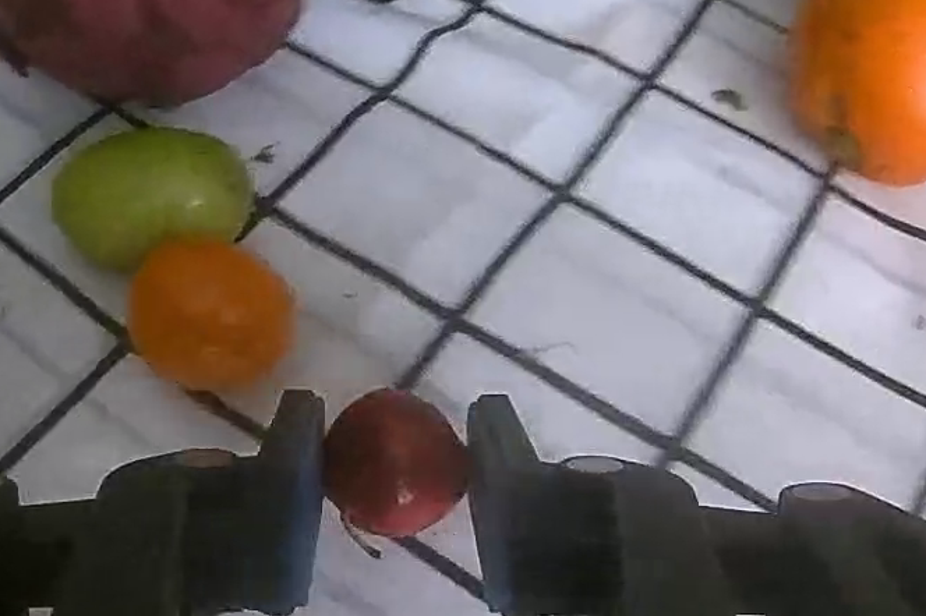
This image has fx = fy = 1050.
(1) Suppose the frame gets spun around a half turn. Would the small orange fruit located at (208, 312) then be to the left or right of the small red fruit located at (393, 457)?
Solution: right
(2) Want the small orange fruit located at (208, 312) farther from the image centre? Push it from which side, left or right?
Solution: right
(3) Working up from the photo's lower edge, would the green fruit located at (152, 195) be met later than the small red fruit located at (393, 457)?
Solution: yes
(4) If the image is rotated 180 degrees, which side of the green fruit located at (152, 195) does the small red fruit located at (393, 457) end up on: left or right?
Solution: left
